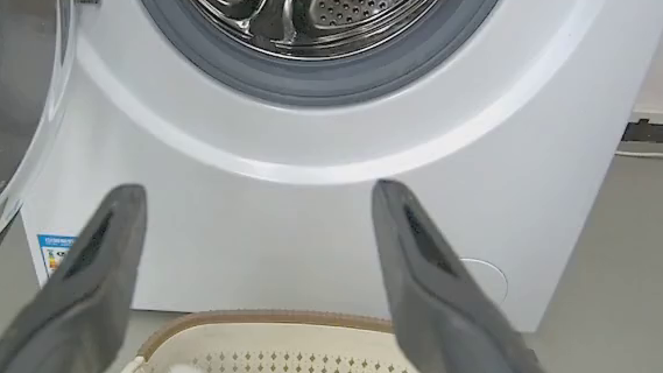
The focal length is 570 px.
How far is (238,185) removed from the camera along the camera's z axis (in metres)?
0.58

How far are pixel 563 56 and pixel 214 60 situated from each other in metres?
0.31

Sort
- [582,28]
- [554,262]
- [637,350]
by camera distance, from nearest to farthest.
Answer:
[582,28] < [554,262] < [637,350]

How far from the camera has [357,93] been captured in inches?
21.42

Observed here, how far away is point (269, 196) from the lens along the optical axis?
58.5cm

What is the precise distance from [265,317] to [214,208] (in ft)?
0.42

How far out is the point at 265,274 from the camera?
2.131 feet

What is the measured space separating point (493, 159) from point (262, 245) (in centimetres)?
25.5

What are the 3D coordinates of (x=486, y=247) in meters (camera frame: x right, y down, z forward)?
(0.164, 0.066, 0.636)

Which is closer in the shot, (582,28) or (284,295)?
(582,28)

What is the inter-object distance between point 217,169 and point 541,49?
323 mm

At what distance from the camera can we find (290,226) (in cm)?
61.0

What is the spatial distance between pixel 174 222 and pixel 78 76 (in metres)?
0.18

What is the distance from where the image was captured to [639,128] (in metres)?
1.17

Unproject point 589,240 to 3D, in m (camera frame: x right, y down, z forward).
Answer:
(0.396, 0.084, 0.928)

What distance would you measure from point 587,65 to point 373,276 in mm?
308

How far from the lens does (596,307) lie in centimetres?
81.3

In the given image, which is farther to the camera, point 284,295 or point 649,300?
point 649,300

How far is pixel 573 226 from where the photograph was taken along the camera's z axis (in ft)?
2.04

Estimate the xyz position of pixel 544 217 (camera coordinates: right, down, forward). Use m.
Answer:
(0.218, 0.032, 0.613)

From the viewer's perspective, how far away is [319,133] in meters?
0.56

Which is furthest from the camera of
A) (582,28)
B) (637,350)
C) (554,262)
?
(637,350)
